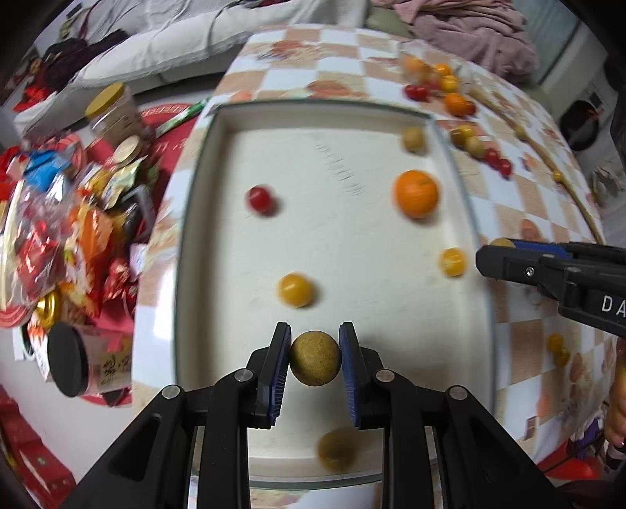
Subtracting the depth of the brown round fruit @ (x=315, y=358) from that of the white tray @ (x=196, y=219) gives 5.2 cm.
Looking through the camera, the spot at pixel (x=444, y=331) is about 16.2 cm away.
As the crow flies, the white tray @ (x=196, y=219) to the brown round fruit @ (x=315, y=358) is 12.5 cm.
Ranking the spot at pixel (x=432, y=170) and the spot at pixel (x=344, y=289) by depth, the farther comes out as the spot at pixel (x=432, y=170).
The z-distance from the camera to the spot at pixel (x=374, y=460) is 12.6 cm.
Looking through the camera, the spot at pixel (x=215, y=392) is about 6.7 cm away.
